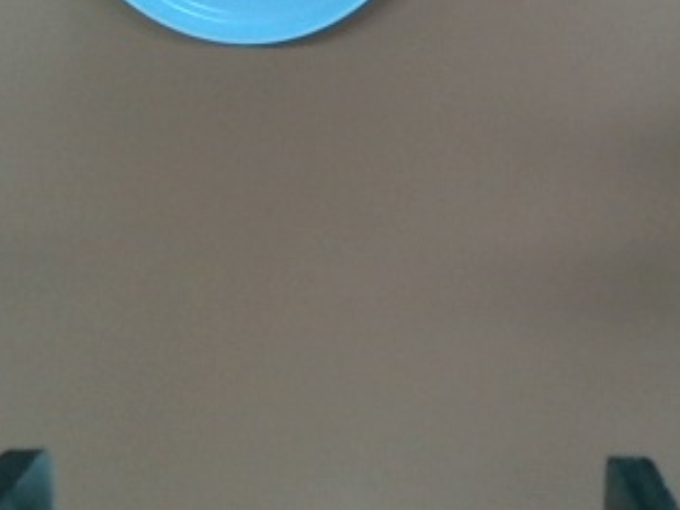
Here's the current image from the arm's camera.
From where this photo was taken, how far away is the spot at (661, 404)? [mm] The spot at (661, 404) lies at roughly 590 millimeters from the camera.
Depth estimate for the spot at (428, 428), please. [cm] Relative to the camera, the spot at (428, 428) sits at a depth of 60.2 centimeters.
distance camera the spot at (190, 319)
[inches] Looking through the camera, the spot at (190, 319) is about 22.9 inches away.
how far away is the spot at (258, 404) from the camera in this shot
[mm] Along the camera's viewing axis, the spot at (258, 404) is 600 millimeters out.
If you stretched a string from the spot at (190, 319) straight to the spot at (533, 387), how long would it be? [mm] The Euclidean distance from the spot at (190, 319) to the spot at (533, 387) measures 214 millimeters.
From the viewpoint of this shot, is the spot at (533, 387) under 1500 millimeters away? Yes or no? yes
